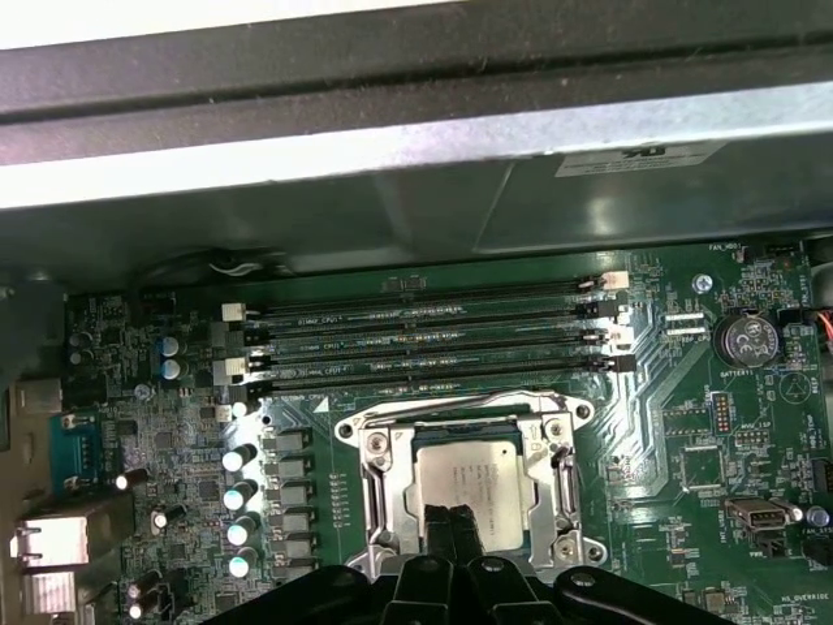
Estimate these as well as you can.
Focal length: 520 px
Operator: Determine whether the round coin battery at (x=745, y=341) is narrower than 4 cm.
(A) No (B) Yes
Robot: B
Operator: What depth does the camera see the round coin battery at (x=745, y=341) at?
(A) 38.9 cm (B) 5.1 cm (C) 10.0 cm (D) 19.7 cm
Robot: D
